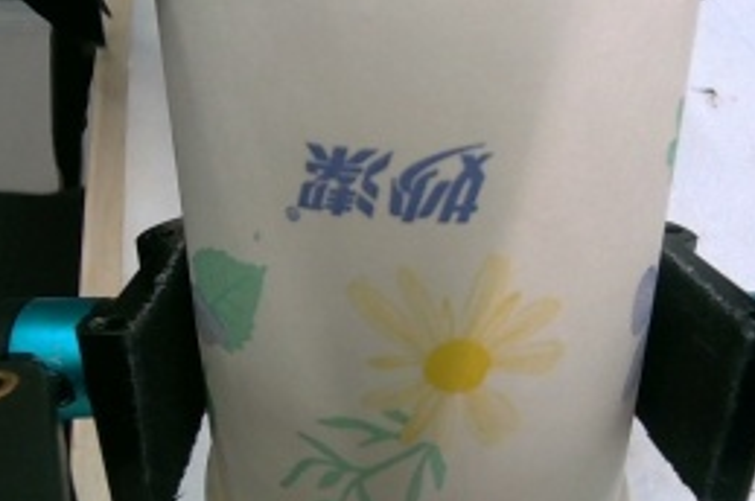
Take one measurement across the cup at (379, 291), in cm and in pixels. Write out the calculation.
Actual size ≈ 5.9 cm
Edge pixels: (196, 291), (654, 291)
Size in the image = 654 - 196 = 458 px
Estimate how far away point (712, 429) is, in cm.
8.0
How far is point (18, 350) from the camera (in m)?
0.082
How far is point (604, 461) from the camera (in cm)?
8.8
